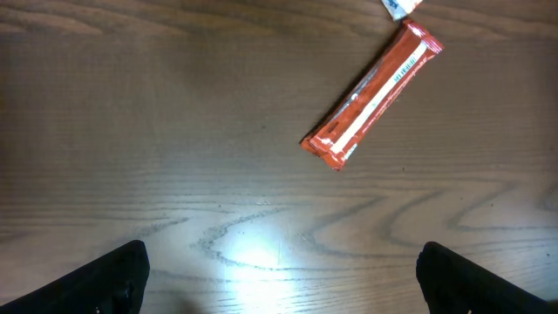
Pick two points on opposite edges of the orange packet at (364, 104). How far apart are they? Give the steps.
True size ≈ 17.2 cm
Endpoints: (320, 156), (427, 31)
Size in pixels = √((427 − 320)² + (156 − 31)²) = 165 px
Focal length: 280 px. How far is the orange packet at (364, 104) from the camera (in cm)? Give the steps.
Distance from the camera = focal length × true size / size in pixels = 280 × 17.2 / 165 = 29.2 cm
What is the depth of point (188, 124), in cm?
27.9
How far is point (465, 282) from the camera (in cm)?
7.2
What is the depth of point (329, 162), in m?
0.303
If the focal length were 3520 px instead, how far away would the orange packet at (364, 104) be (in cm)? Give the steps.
Distance from the camera = focal length × true size / size in pixels = 3520 × 17.2 / 165 = 366.9 cm
